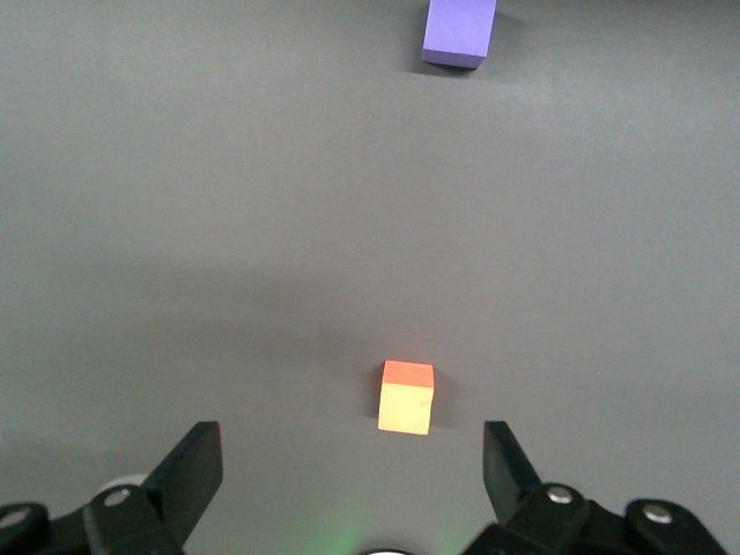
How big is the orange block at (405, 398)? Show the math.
True span ≈ 8.1 cm
Opposite edges: (402, 431), (410, 363)
Span in the image = √((410 − 402)² + (431 − 363)²) = 68 px
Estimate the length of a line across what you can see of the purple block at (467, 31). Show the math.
True span ≈ 6.0 cm
Opposite edges: (427, 26), (490, 35)
Span in the image = √((490 − 427)² + (35 − 26)²) = 64 px
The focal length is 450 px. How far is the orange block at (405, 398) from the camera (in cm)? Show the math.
Distance = focal length × true span / span in the image = 450 × 8.1 / 68 = 53.6 cm
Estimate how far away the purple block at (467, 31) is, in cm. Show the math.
Distance = focal length × true span / span in the image = 450 × 6.0 / 64 = 42.2 cm
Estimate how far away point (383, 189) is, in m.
0.519
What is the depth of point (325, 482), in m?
0.625
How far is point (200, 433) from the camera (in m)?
0.136
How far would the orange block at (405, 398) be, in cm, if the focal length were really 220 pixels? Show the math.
Distance = focal length × true span / span in the image = 220 × 8.1 / 68 = 26.2 cm
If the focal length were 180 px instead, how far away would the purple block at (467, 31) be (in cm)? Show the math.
Distance = focal length × true span / span in the image = 180 × 6.0 / 64 = 16.9 cm
